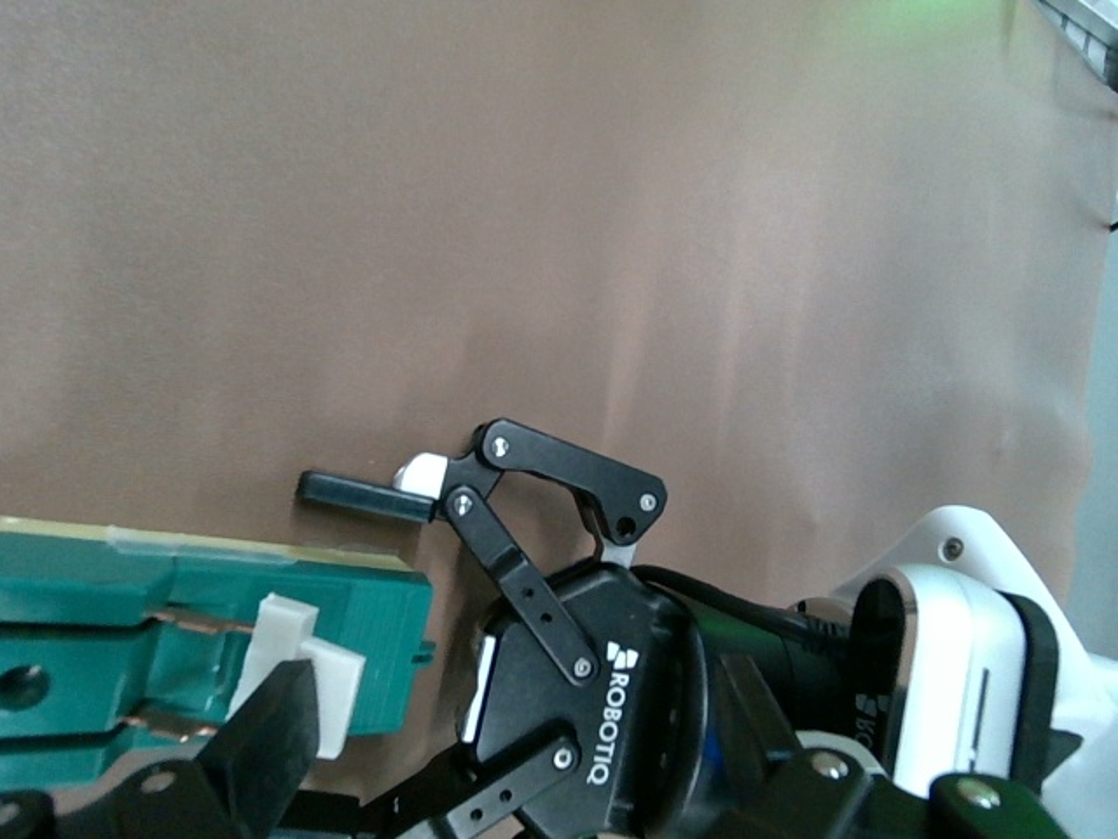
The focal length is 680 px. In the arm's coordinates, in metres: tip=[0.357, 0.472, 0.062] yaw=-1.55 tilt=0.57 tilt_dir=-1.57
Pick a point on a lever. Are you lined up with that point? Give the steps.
Lever: at (339, 687)
Spot straight below the gripper: (415, 584)
Error right in the picture ~ -0.038 m
Error up in the picture ~ -0.001 m
Picture right, in the arm's axes = (cos(yaw), sin(yaw)) = (cos(-1.55), sin(-1.55)) = (0.021, -1.000)
Picture up, in the arm's axes = (-sin(yaw), cos(yaw)) = (1.000, 0.021)
Move = error right * picture right + error up * picture up = -0.038 * (0.021, -1.000) + (-0.001) * (1.000, 0.021) = (-0.002, 0.038) m
New position = tip + move = (0.357, 0.472) + (-0.002, 0.038) = (0.355, 0.510) m
Distance to move = sqrt((-0.002)**2 + 0.038**2) = 0.038 m
Lined up (within 0.02 m)? 0.038 >= 0.02, so no
